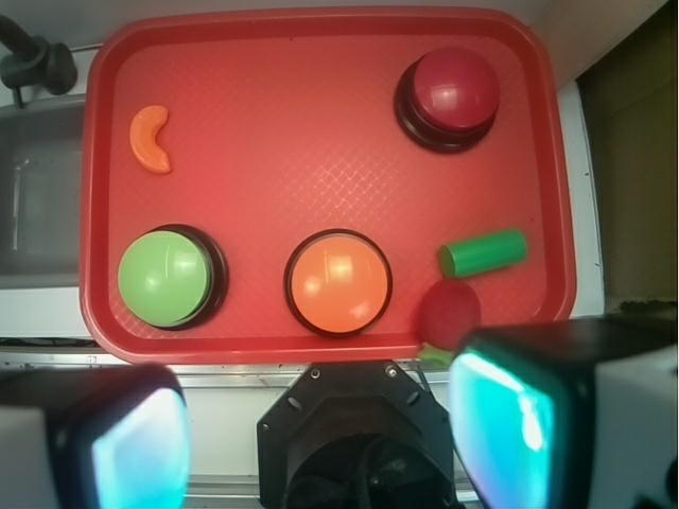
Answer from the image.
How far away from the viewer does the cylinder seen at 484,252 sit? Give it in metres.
0.28 meters.
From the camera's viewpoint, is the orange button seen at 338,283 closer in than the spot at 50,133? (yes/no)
Yes.
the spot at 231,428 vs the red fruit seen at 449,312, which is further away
The spot at 231,428.
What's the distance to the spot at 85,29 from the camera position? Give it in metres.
0.32 meters.
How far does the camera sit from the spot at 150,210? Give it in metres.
0.32 meters.
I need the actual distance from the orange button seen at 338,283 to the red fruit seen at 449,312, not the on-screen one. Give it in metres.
0.09 meters.
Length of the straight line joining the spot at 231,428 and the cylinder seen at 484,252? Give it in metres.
0.27 meters.
